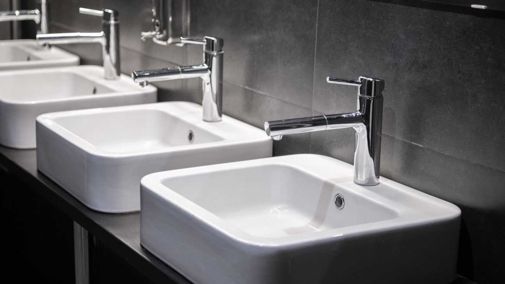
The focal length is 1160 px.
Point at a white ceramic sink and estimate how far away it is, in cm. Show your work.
Position in the image: (296, 235)
Edges: (140, 222), (454, 247)
Span in the image = sqrt((454 - 140)^2 + (247 - 222)^2) = 315 px
Real span: about 47.9 cm
Depth = focal length * real span / span in the image = 1160 * 47.9 / 315 = 176.4 cm
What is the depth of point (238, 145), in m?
2.143
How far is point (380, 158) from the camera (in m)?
1.966
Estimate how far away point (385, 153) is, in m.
1.963
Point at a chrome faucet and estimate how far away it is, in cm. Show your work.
Position in the image: (350, 120)
Edges: (266, 122), (381, 131)
Span in the image = sqrt((381 - 266)^2 + (131 - 122)^2) = 115 px
Real span: about 18.7 cm
Depth = focal length * real span / span in the image = 1160 * 18.7 / 115 = 188.6 cm
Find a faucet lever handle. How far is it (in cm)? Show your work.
Position in the image: (363, 84)
Edges: (326, 78), (384, 88)
Span in the image = sqrt((384 - 326)^2 + (88 - 78)^2) = 59 px
Real span: about 9.5 cm
Depth = focal length * real span / span in the image = 1160 * 9.5 / 59 = 186.8 cm
